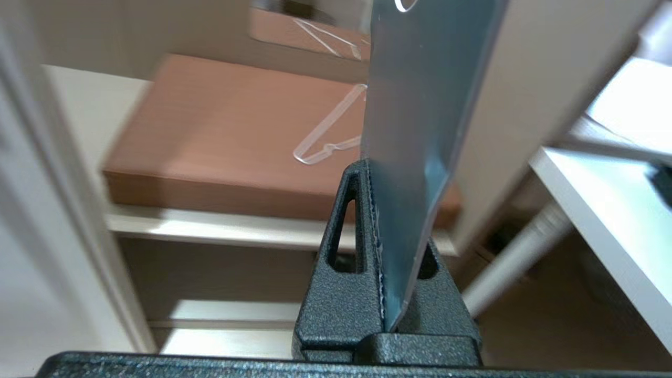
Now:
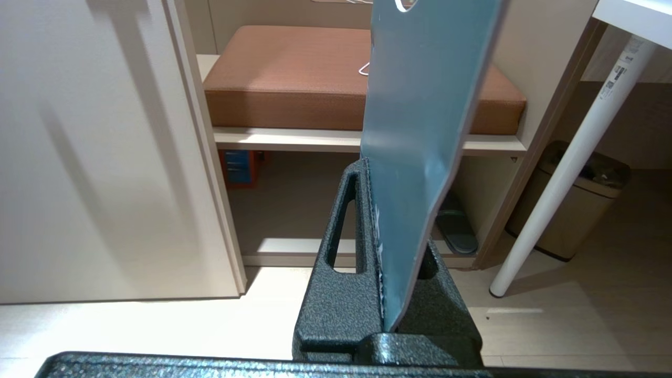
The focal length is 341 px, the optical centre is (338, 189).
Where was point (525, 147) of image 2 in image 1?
[454, 248]
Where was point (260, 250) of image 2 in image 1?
[172, 315]
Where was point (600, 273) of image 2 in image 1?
[506, 335]
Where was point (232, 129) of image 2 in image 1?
[141, 210]
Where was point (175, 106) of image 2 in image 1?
[56, 228]
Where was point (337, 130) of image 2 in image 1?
[267, 219]
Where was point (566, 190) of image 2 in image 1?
[487, 302]
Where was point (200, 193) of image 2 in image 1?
[94, 298]
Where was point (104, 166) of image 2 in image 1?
out of view
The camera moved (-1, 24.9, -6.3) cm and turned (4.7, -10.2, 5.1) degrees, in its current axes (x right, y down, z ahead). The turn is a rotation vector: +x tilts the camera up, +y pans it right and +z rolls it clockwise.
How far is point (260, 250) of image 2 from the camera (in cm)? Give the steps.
Match in image 1: (172, 315)
Lens distortion: small
Without the rotation = (172, 315) rotated by (-4.7, 10.2, -5.1) degrees = (250, 350)
Parallax in y = 350 - 250 = 100 px
Pixels from centre = 350 - 189 = 161 px
Depth = (focal length * move down - pixels from centre * move ahead) / parallax = (341 * 24.9 - 161 * (-6.3)) / 100 = (8490.9 - (-1014.3)) / 100 = 9505.2 / 100 = 95.1 cm
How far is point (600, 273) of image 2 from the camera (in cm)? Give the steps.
Match in image 1: (506, 335)
Lens distortion: small
Without the rotation = (506, 335) rotated by (-4.7, 10.2, -5.1) degrees = (616, 369)
Parallax in y = 369 - 273 = 96 px
Pixels from centre = 369 - 189 = 180 px
Depth = (focal length * move down - pixels from centre * move ahead) / parallax = (341 * 24.9 - 180 * (-6.3)) / 96 = (8490.9 - (-1134)) / 96 = 9624.9 / 96 = 100.3 cm
